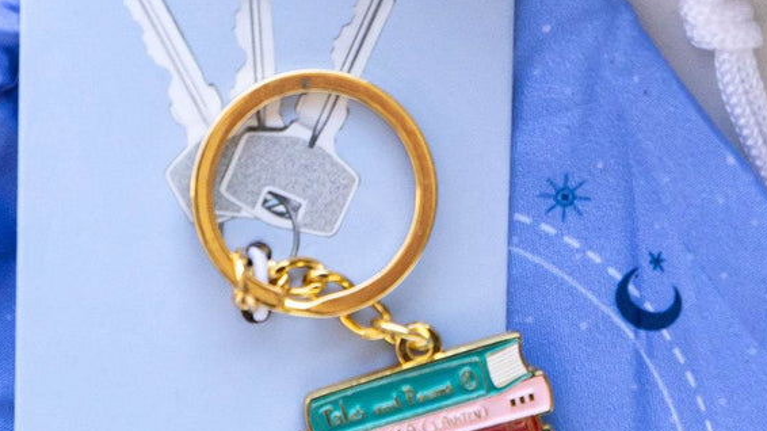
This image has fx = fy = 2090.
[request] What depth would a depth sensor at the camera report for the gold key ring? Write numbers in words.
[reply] Twenty-seven centimetres
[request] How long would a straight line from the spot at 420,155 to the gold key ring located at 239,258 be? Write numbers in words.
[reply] Three centimetres
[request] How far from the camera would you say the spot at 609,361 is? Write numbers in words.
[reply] Twenty-eight centimetres
